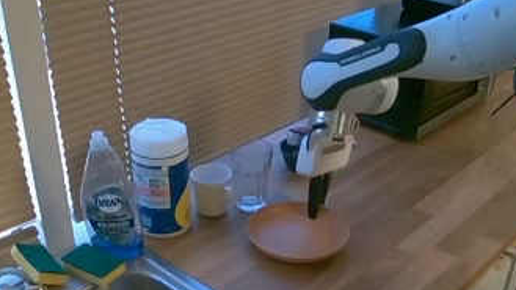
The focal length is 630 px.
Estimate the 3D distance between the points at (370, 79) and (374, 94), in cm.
10.6
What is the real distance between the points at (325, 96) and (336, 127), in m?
0.146
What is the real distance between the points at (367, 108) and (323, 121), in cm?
10.3
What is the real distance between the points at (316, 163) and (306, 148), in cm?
3.5
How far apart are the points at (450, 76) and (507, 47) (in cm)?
10.1
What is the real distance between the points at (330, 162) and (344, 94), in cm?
20.8
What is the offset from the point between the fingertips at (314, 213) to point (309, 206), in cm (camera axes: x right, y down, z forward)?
-1.3, -1.6, -2.0
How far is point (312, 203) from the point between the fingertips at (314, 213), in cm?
3.5
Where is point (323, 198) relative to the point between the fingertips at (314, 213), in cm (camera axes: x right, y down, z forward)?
1.8, -3.2, -0.4
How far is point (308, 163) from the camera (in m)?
1.152
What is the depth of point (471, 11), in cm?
86.8
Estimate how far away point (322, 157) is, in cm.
118.0
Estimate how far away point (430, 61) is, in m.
0.913
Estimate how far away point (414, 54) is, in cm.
91.4
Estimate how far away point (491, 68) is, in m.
0.878
